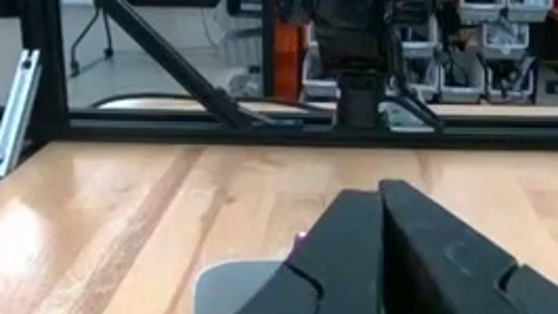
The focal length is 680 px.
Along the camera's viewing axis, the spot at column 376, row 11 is 0.60 m out.
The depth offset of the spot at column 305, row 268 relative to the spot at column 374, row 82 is -0.67 m.
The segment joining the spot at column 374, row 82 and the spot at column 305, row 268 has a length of 0.69 m.
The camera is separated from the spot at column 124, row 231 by 0.58 m.
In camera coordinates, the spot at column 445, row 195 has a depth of 0.64 m.
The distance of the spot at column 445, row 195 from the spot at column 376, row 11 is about 0.18 m.
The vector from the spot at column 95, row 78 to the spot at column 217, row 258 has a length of 3.21 m.
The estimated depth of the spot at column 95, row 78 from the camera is 3.57 m.
